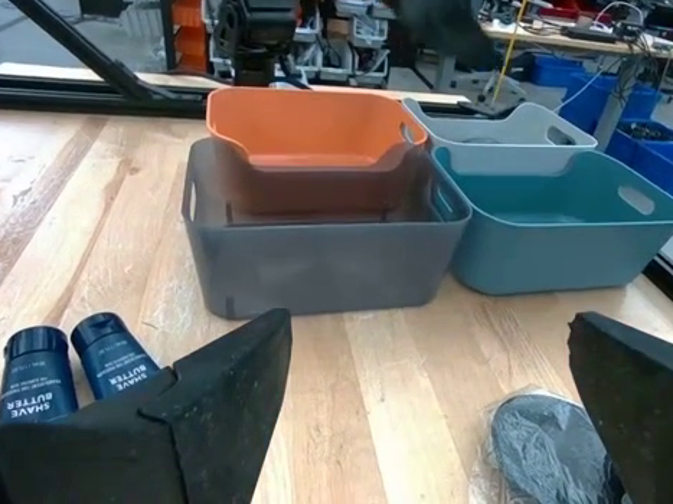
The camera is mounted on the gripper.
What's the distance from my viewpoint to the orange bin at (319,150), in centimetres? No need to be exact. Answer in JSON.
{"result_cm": 54}
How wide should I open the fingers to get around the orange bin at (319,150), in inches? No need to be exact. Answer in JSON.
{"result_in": 7}
